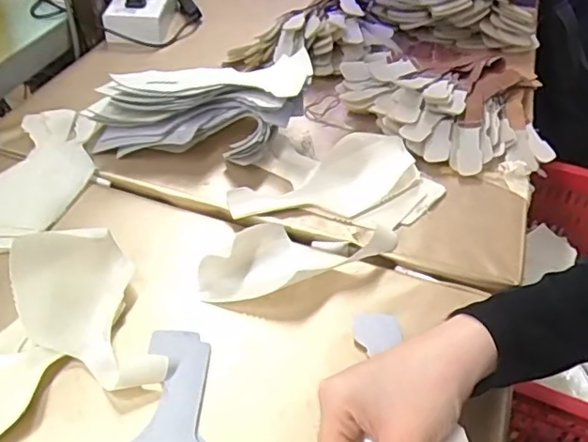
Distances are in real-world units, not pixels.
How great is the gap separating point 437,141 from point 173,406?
347 mm

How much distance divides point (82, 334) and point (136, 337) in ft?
0.12

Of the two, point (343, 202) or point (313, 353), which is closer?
point (313, 353)

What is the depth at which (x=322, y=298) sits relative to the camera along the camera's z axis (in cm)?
44.8

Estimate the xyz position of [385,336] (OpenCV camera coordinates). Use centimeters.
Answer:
(6.8, 8.5, 42.1)

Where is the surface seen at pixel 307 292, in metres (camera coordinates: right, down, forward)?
(0.010, 0.056, 0.450)

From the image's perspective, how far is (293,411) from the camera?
14.91 inches

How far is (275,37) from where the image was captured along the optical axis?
25.97 inches

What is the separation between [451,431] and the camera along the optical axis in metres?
0.32

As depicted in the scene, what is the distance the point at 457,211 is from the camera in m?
0.52

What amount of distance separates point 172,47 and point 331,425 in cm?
56.0

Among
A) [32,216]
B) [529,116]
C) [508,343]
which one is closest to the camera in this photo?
[508,343]

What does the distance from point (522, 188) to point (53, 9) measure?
0.59 meters

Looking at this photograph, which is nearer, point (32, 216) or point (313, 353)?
point (313, 353)

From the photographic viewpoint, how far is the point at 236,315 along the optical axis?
43.3 cm

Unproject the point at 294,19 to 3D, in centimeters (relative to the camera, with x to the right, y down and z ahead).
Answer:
(0.1, -23.3, 65.7)

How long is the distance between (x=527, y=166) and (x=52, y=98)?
20.99 inches

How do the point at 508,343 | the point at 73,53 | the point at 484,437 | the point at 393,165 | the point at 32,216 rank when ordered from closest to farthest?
the point at 508,343 → the point at 484,437 → the point at 32,216 → the point at 393,165 → the point at 73,53

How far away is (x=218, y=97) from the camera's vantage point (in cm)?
54.4

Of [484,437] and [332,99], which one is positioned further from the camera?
[332,99]

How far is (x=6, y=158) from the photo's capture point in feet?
1.82

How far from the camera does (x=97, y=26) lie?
2.306 feet

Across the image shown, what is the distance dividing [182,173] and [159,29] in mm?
268
